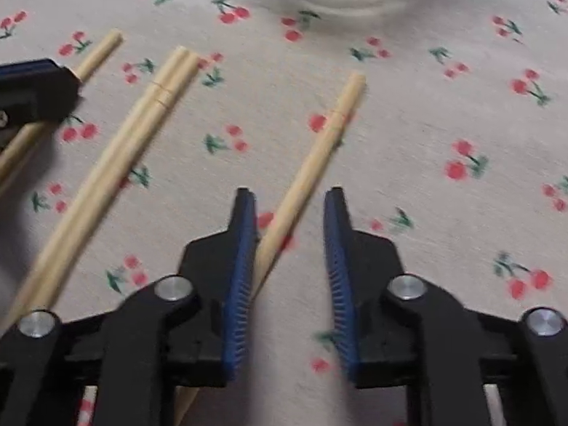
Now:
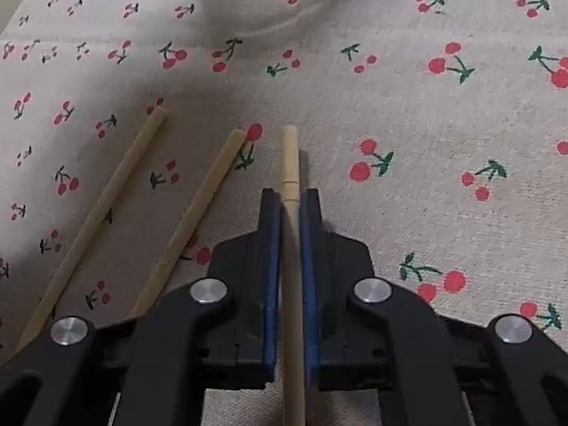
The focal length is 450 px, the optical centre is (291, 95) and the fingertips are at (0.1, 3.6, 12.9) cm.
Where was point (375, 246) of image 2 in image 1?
[471, 243]
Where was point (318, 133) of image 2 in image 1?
[411, 128]
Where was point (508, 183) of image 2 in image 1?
out of view
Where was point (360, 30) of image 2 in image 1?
[446, 37]
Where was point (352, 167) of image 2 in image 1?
[448, 165]
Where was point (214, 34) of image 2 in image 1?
[284, 1]
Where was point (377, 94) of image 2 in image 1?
[468, 100]
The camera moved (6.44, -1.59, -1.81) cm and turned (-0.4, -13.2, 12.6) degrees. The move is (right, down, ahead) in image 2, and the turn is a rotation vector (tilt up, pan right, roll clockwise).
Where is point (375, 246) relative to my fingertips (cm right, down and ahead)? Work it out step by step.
Match in image 1: (471, 243)
Lens distortion: too large to triangulate
Depth by eye ≈ 12.3 cm
Right of the camera ≈ 2.4 cm
Down from the camera ≈ 4.4 cm
From the fingertips = (right, down, depth) − fingertips = (2.4, 4.4, 12.3) − (0.1, 3.6, 12.9) = (2.3, 0.8, -0.6) cm
Between the fingers? maybe
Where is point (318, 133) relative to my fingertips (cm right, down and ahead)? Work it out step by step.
Match in image 1: (411, 128)
Lens distortion: small
Corrected for the turn = (411, 128) rotated by (0.4, 13.2, -12.6) degrees = (535, 86)
Disparity in x = 535 − 318 = 217 px
Pixels from centre = 535 − 291 = 244 px
Depth = (focal length × move right − pixels from centre × move ahead) / disparity = (450 × 6.44 − 244 × (-1.81)) / 217 = (2898 − (-441.64)) / 217 = 3339.64 / 217 = 15.4 cm
Right of the camera = (x − centre x) × depth / focal length = (318 − 291) × 15.4 / 450 = 0.9 cm
Down from the camera = (y − centre y) × depth / focal length = (133 − 95) × 15.4 / 450 = 1.3 cm
From the fingertips = (right, down, depth) − fingertips = (0.9, 1.3, 15.4) − (0.1, 3.6, 12.9) = (0.8, -2.3, 2.5) cm
Between the fingers? no
